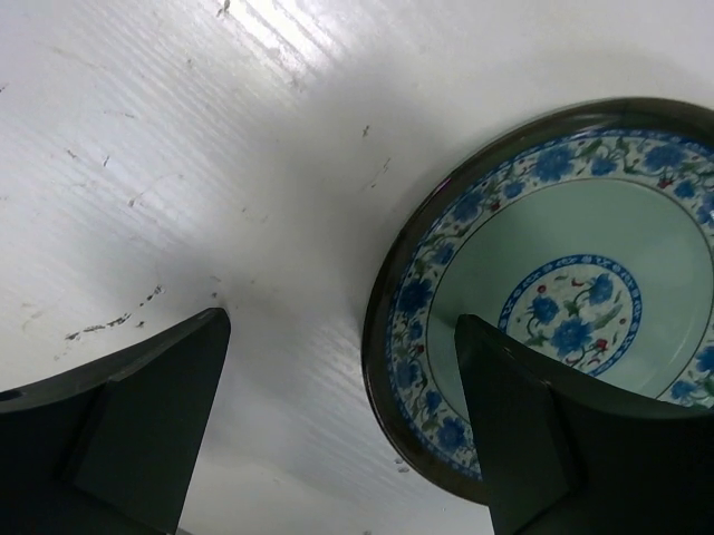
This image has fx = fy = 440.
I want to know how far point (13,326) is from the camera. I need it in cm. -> 14.8 cm.
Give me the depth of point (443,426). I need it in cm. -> 16.6 cm.
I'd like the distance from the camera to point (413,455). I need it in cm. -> 16.2 cm.
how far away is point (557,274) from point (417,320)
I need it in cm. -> 5.1 cm.
